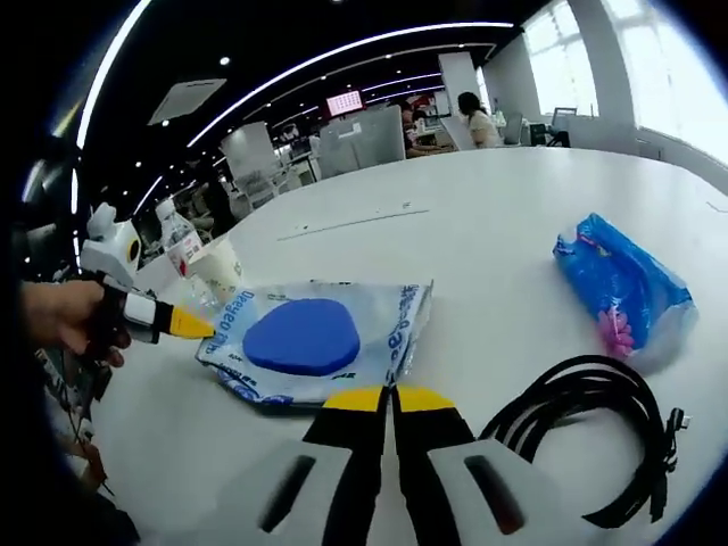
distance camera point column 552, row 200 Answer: 29.9 centimetres.
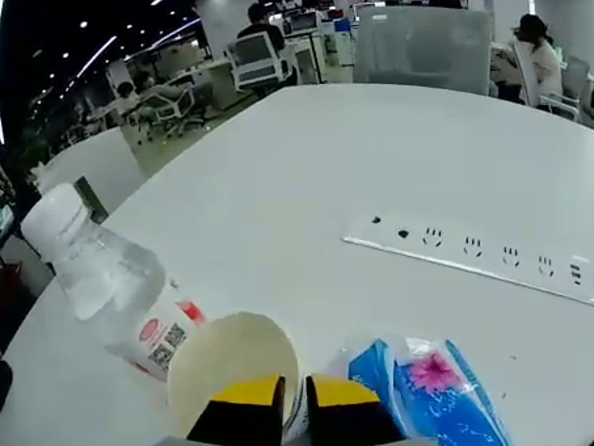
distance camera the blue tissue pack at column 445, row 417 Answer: 11.8 centimetres.
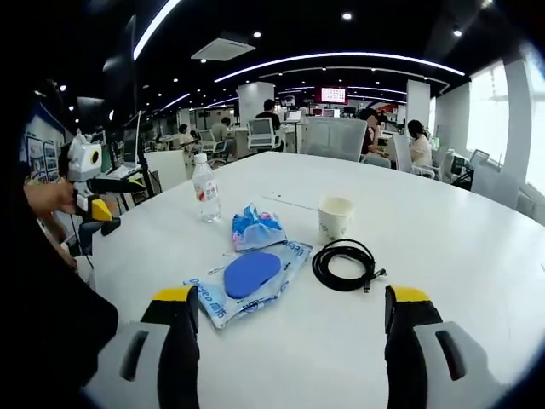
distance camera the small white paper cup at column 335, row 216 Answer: 32.8 centimetres.
